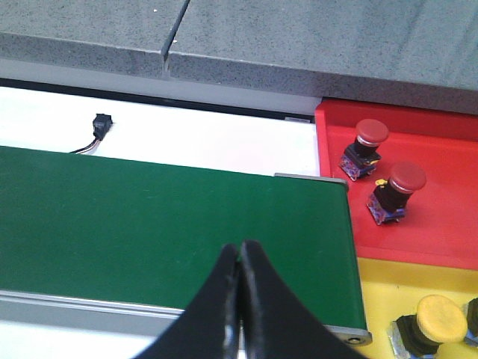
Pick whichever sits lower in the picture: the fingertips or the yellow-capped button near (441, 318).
The yellow-capped button near (441, 318).
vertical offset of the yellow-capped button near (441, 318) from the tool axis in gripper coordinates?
Down by 13.9 cm.
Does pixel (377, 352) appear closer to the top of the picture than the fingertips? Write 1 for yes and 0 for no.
0.
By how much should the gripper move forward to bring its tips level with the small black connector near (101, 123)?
40.1 cm.
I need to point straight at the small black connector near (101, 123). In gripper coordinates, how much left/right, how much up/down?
Left by 18.7 cm / down by 4.4 cm.
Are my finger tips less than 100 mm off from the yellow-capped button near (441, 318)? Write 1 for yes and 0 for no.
0
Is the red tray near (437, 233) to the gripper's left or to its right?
Right.
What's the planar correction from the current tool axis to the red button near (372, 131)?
Right by 15.7 cm / down by 3.6 cm.
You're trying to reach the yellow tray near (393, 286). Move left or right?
Right.
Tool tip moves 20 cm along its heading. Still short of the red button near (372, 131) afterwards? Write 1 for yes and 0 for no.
1
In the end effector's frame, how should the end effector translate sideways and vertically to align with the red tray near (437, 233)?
Right by 23.0 cm / down by 14.7 cm.
